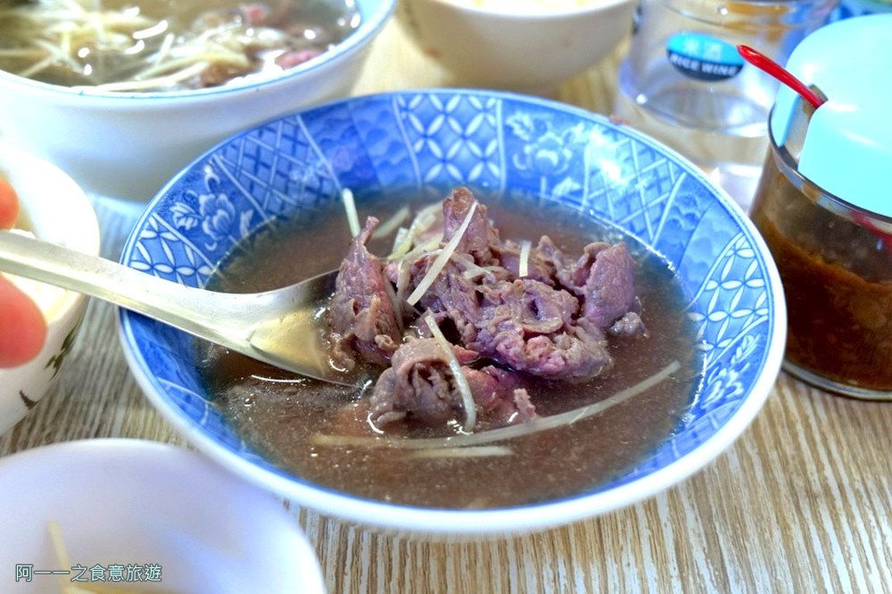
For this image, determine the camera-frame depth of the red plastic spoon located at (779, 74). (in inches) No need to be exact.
11 inches
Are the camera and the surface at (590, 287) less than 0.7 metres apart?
yes
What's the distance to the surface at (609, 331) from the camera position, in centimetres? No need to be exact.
29 centimetres
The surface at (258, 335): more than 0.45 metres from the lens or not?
no
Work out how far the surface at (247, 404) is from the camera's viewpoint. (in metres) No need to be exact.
0.27 metres
